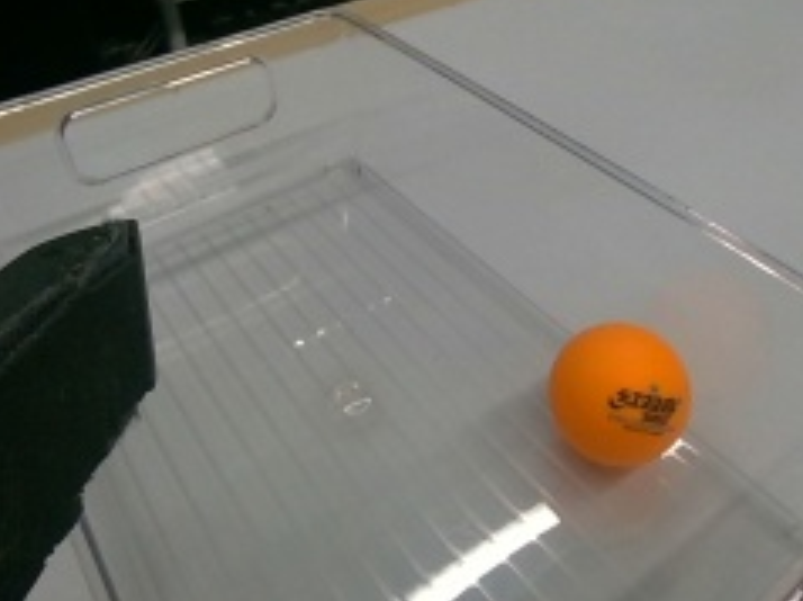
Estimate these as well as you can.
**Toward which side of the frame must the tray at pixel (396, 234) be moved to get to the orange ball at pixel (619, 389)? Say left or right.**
right

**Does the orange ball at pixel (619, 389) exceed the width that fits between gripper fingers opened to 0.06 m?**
nope

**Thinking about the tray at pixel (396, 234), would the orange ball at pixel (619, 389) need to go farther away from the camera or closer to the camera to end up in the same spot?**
farther

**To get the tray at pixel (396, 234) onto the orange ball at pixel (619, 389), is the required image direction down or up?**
down

